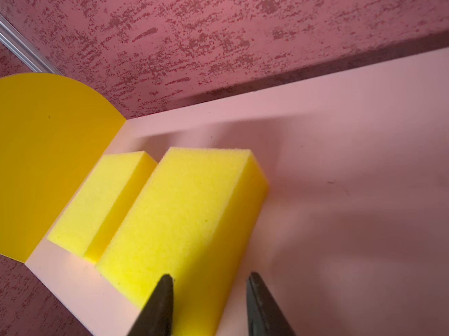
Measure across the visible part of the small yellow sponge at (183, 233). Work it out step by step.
True size ≈ 7.3 cm
Edges: (127, 213), (242, 255)
Size in pixels = √((242 − 127)² + (255 − 213)²) = 122 px
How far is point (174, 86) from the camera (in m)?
0.43
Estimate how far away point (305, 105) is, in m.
0.17
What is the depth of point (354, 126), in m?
0.13
